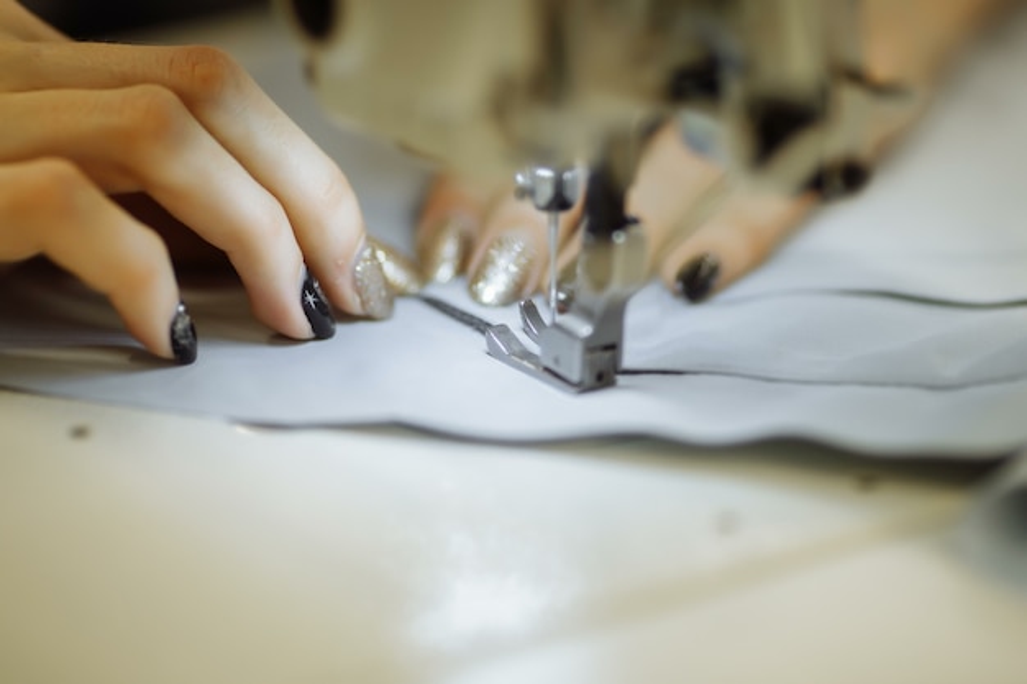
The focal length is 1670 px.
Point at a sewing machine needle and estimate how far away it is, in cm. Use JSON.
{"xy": [553, 263], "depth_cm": 31.7}
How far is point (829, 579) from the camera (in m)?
0.271
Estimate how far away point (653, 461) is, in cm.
29.8
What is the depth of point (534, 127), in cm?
27.2
